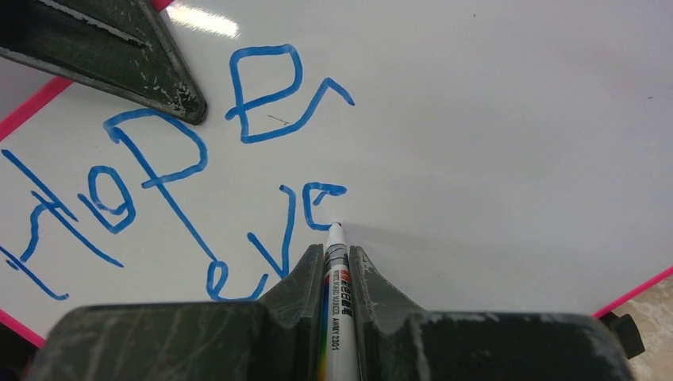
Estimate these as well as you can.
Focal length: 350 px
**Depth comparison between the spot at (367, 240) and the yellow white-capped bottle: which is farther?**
Not in the image.

**For my depth test, please say which of the spot at (639, 261) and the spot at (455, 140) is the farther object.**
spot at (639, 261)

**what depth is the spot at (193, 288) at
Give it in millimeters. Leave out the unit.**
185

**In this picture, how far from the camera is the marker? Give it in millimeters. Leave out the unit.**
117

